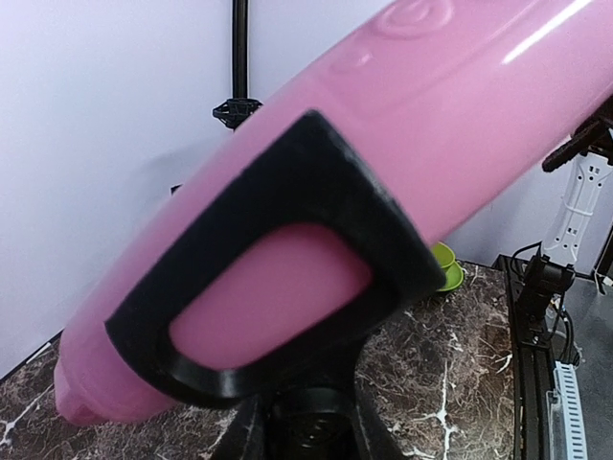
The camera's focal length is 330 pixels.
The point at x=455, y=273 or the pink microphone at pixel x=383, y=125: which one is farther away from the camera?
(A) the point at x=455, y=273 (B) the pink microphone at pixel x=383, y=125
A
How far away does the point at x=58, y=192 sit from the point where this was shot?
(A) 21 cm (B) 10 cm (C) 44 cm (D) 90 cm
C
Estimate depth: the point at x=286, y=57.
(A) 290 cm (B) 146 cm (C) 74 cm (D) 573 cm
C
Who's farther from the camera here, the point at x=21, y=311 or the point at x=59, y=296?
(A) the point at x=59, y=296 (B) the point at x=21, y=311
A
